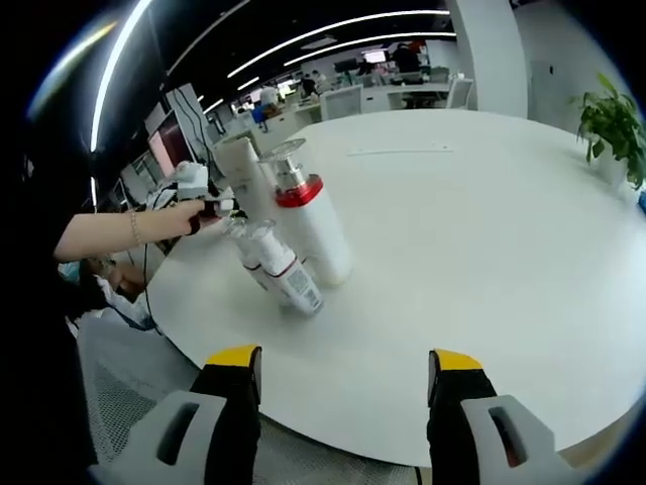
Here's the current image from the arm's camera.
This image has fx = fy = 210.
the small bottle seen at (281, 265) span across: 2.9 cm
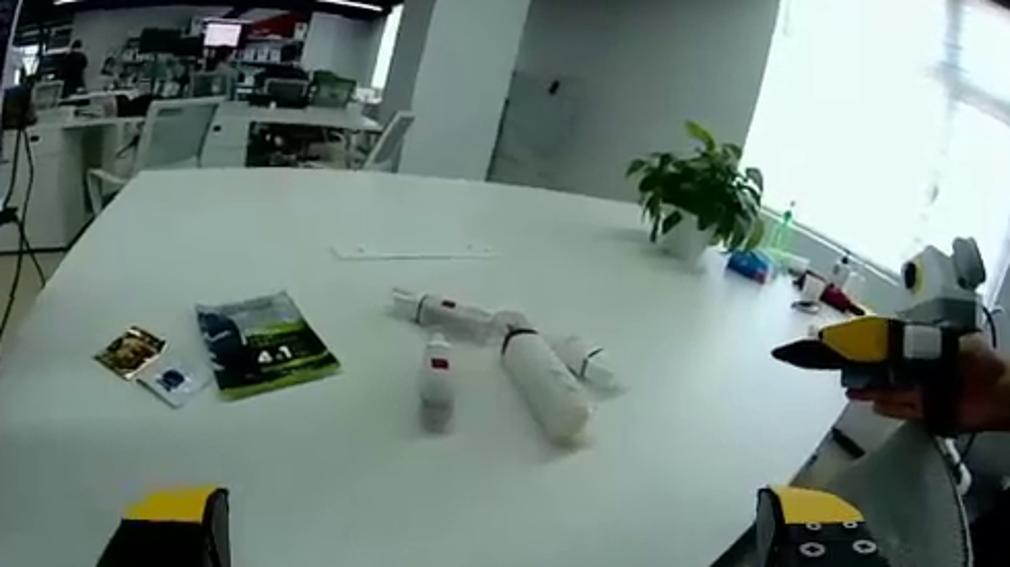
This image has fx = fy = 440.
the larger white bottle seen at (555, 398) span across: 5.1 cm
